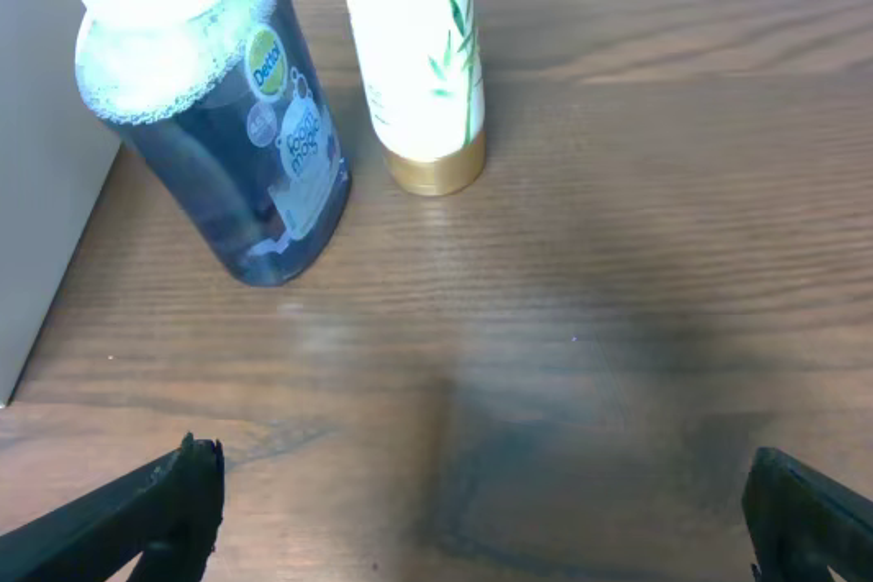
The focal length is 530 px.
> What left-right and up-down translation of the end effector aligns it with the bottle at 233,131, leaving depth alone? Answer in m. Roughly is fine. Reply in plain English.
Go 0.08 metres to the left and 0.05 metres up.
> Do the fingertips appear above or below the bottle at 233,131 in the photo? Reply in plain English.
In the photo, the fingertips are below the bottle at 233,131.
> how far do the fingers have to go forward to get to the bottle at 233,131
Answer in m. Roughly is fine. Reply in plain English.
0.10 metres.
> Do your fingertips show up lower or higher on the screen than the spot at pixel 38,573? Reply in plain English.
In the picture, the fingertips appear higher than the spot at pixel 38,573.
